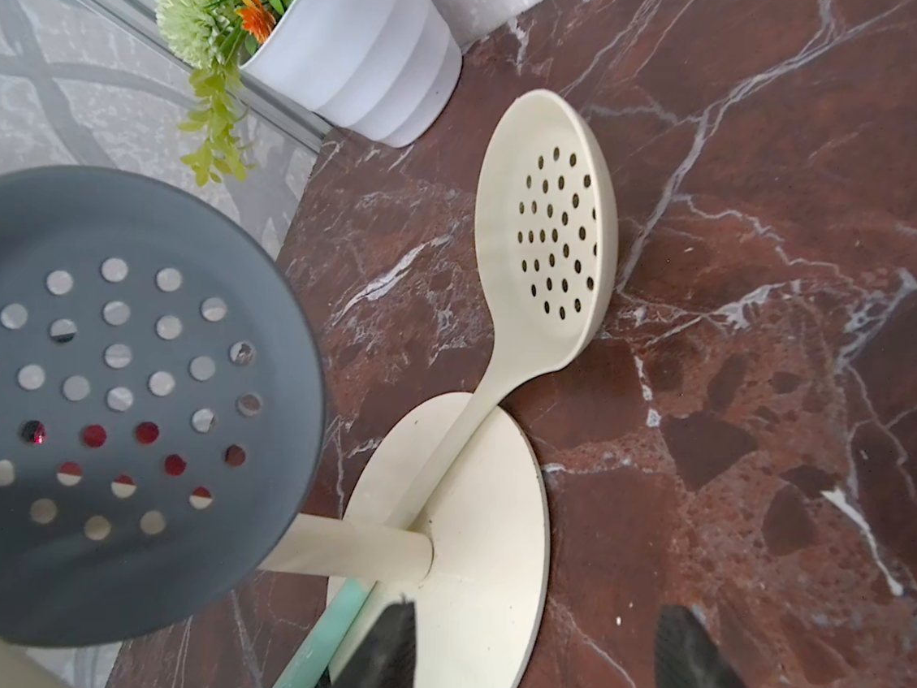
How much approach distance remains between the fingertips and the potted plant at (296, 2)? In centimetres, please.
~30 centimetres
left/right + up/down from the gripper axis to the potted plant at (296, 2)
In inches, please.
left: 5 inches; up: 4 inches
